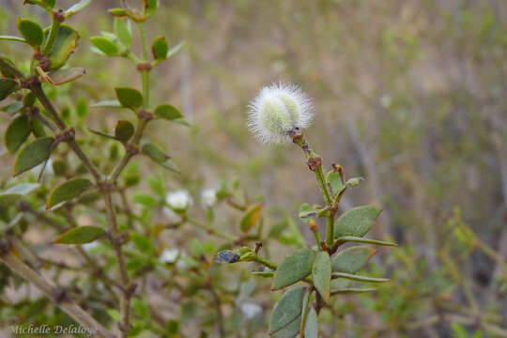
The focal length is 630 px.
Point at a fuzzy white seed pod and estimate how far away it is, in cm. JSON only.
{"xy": [279, 113], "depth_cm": 10.1}
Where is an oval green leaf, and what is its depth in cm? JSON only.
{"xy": [322, 274], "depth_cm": 9.2}
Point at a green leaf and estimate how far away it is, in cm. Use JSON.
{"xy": [80, 235], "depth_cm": 11.1}
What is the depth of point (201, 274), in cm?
14.7
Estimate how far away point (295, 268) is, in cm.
9.5
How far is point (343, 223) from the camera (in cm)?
9.9
